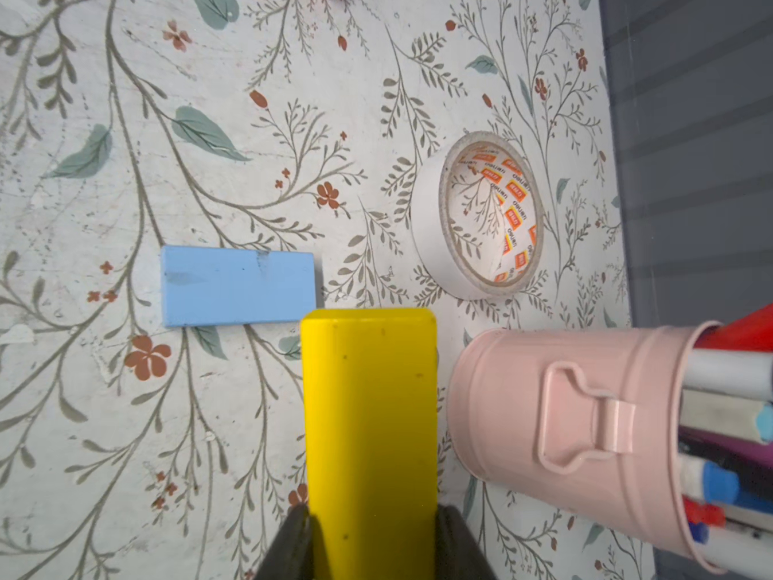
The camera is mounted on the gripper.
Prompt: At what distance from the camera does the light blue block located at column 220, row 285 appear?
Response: 15.3 centimetres, roughly.

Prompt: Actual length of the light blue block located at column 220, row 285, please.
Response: Best guess, 6.0 centimetres.

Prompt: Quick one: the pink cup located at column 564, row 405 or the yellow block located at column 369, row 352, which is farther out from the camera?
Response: Probably the pink cup.

